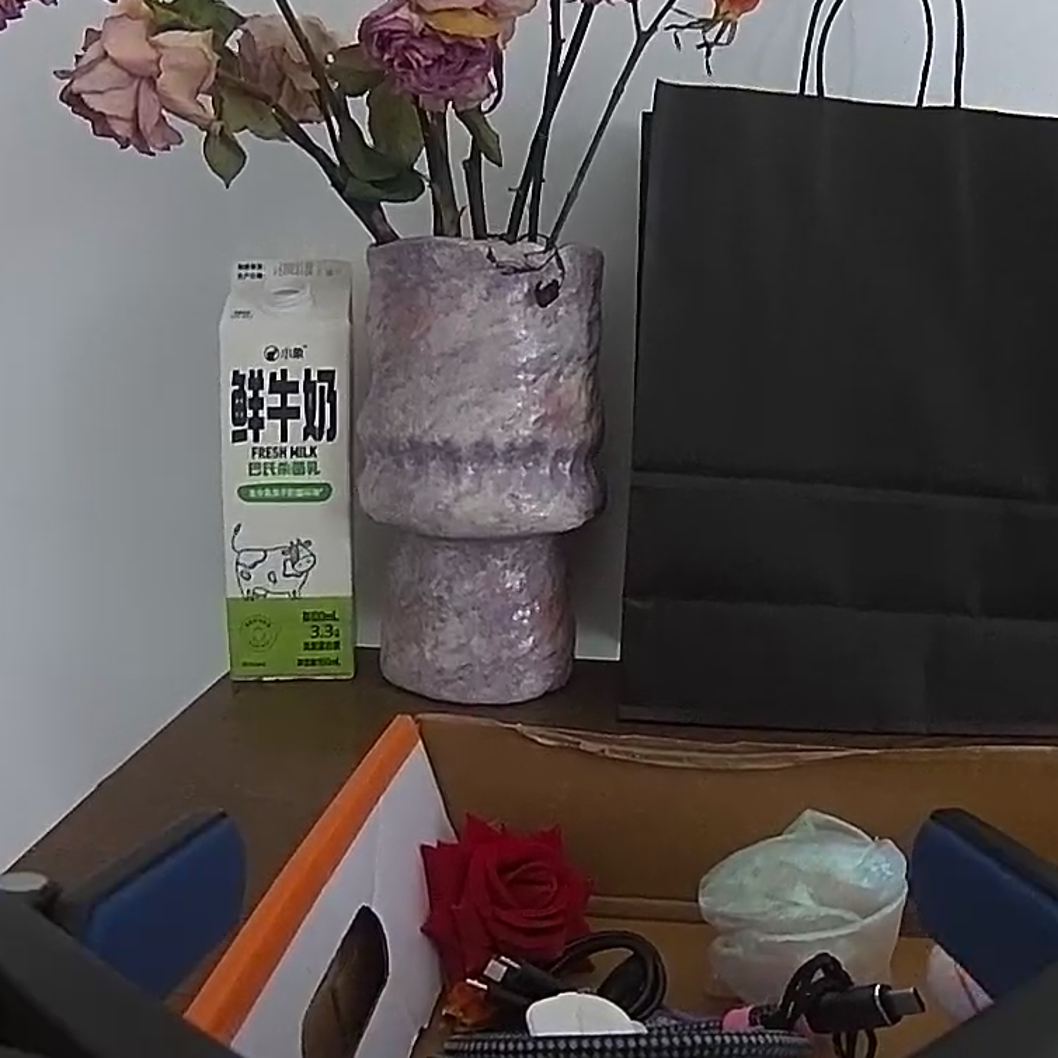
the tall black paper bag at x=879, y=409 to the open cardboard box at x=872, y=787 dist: 0.23m
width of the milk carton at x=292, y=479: 0.07m
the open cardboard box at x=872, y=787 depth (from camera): 0.33m
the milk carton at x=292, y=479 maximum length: 0.23m
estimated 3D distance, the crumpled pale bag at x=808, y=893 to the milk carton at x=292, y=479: 0.38m
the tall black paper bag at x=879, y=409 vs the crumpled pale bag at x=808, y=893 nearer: the crumpled pale bag
